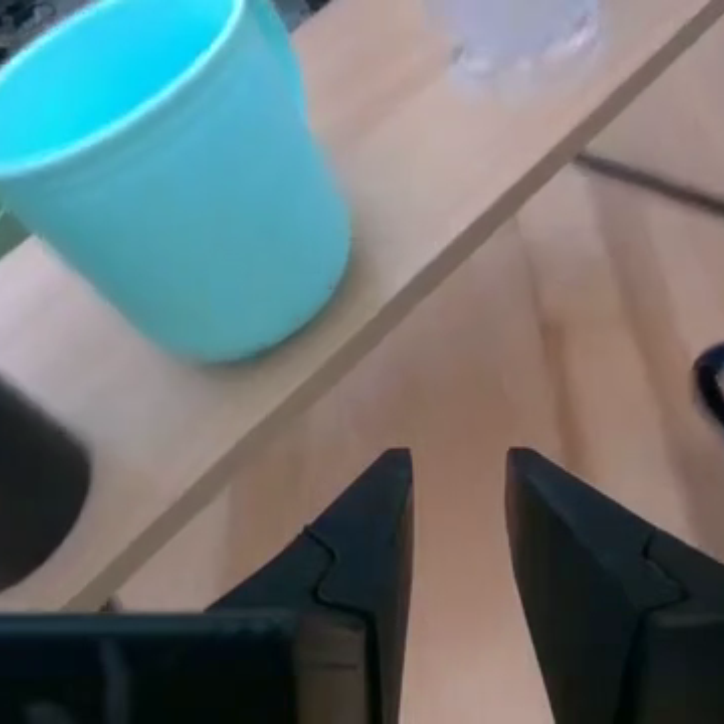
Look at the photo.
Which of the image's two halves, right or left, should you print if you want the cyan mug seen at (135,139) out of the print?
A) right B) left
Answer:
A
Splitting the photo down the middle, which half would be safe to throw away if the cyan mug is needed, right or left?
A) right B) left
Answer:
A
